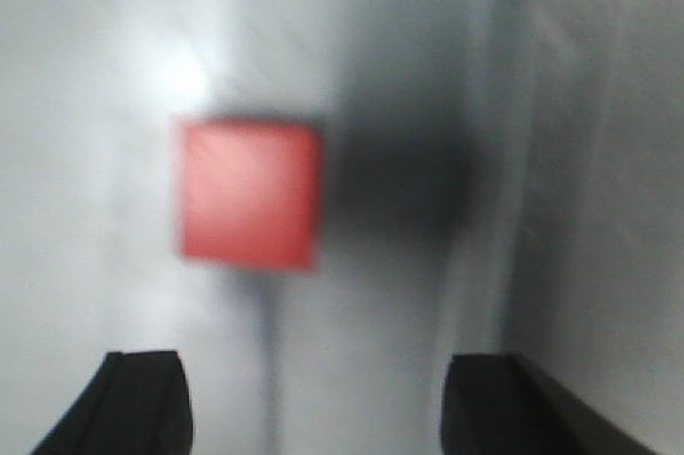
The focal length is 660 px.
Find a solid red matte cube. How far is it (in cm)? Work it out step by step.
Location: (249, 193)
Opposite edges: (183, 192), (319, 196)
Span in the image = sqrt((319 - 183)**2 + (196 - 192)**2) = 136 px
Physical span ~ 3.5 cm
Depth = focal length * physical span / span in the image = 660 * 3.5 / 136 = 17.0 cm
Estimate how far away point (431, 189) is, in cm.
19.9
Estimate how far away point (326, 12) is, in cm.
19.0
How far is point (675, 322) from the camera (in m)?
0.211
